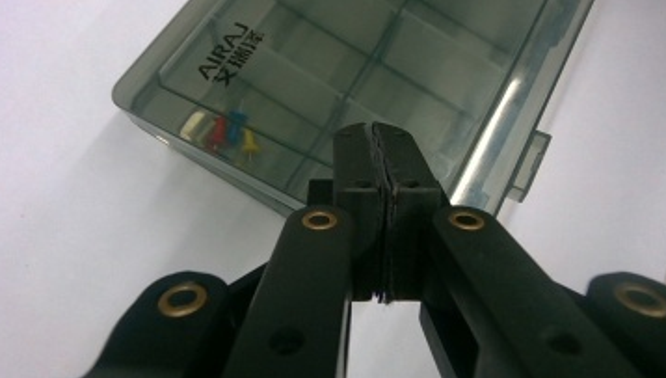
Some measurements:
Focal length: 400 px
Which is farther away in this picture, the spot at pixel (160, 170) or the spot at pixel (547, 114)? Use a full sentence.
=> In terms of distance to the camera, between the spot at pixel (160, 170) and the spot at pixel (547, 114) the larger belongs to the spot at pixel (547, 114).
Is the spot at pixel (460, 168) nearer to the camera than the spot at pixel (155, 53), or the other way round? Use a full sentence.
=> For the spot at pixel (155, 53) versus the spot at pixel (460, 168), closer to the camera is the spot at pixel (155, 53).
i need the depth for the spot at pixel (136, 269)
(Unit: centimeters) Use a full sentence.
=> The estimated depth of the spot at pixel (136, 269) from the camera is 17.4 cm.
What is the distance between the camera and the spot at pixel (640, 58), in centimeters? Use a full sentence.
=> Measured from the camera, the spot at pixel (640, 58) is 23.4 cm away.
